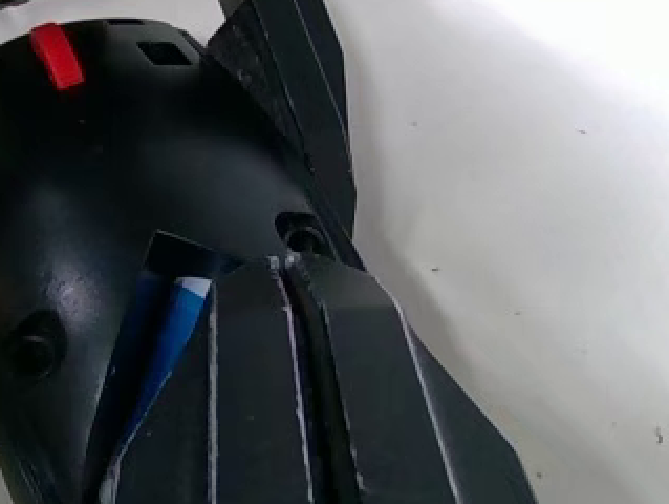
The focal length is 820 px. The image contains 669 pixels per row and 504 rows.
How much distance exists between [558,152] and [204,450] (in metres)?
0.125

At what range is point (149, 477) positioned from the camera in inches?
2.42

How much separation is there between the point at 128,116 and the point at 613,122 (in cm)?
10.3

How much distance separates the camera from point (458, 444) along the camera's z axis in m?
0.067

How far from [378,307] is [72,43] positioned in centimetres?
7.9

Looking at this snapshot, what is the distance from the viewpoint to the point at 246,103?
0.136 meters

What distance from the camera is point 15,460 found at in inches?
4.13

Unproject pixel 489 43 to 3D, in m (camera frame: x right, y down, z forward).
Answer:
(0.033, -0.045, 0.183)

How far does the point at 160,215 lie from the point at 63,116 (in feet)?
0.077

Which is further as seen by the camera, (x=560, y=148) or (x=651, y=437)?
(x=560, y=148)

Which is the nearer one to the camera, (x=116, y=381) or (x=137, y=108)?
(x=116, y=381)

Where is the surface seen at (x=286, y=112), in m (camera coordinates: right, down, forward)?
(-0.009, -0.023, 0.136)

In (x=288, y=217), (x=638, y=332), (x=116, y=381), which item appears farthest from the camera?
(x=638, y=332)

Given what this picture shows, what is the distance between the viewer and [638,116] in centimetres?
17.9

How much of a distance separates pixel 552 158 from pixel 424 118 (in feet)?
0.085

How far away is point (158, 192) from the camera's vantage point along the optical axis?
4.65 inches

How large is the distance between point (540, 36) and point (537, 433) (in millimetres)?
92

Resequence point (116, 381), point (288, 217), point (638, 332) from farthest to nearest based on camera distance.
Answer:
point (638, 332)
point (288, 217)
point (116, 381)

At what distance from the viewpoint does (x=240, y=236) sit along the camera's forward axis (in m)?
0.119

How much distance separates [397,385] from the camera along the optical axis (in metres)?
0.070

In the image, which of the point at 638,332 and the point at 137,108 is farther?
the point at 638,332

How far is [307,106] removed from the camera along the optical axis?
0.136 metres

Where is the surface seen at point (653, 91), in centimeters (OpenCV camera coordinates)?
(6.6, -3.4, 18.4)
